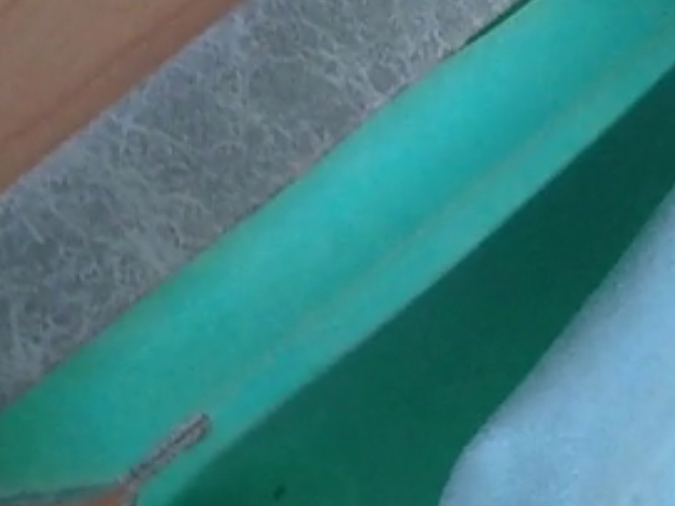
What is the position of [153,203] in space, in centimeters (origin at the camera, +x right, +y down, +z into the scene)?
(-1.6, -0.4, 8.9)

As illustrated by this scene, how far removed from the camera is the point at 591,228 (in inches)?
6.40

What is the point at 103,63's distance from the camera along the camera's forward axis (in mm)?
200

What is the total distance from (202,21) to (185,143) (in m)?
0.115

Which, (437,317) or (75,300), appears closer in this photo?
(75,300)

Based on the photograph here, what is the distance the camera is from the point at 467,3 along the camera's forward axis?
0.302 feet

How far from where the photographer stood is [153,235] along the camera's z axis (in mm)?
89

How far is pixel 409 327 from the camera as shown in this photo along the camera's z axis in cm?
16.4

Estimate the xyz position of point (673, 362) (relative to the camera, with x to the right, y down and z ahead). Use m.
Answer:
(0.045, 0.015, 0.127)

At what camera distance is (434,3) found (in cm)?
9.2

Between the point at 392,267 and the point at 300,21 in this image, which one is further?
the point at 392,267

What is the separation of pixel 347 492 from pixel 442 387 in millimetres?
23

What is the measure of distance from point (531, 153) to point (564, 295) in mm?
24

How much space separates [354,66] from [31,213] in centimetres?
3.2

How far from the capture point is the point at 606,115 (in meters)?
0.164

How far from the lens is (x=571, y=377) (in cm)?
12.5

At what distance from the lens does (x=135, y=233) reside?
0.089 meters

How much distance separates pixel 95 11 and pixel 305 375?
0.091 m

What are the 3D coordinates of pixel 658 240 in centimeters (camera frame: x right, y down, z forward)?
(4.6, -0.2, 13.5)

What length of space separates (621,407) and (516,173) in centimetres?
5.2
